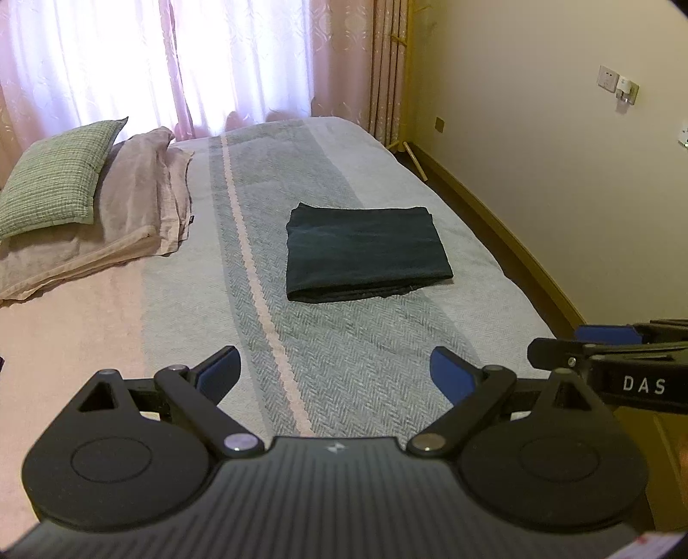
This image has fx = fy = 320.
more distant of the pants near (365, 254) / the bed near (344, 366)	the pants
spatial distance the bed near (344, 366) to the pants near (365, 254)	23.8 cm
